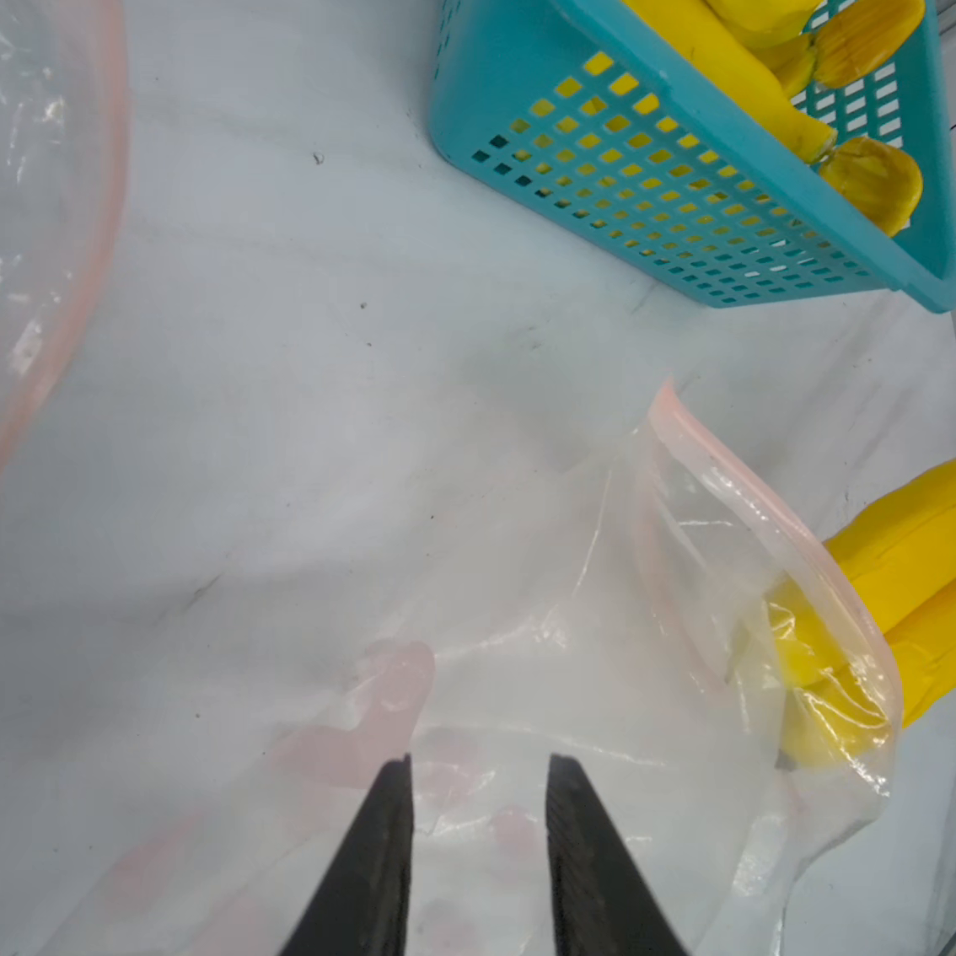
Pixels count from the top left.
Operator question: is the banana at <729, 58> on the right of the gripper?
yes
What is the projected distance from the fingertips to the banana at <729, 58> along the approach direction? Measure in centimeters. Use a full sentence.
Along where the gripper points, the separation between its tips and the banana at <729, 58> is 22.6 cm.
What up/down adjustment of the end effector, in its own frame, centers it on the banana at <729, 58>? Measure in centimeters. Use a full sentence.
In gripper coordinates, the vertical correction needed to align with the banana at <729, 58> is 12.6 cm up.
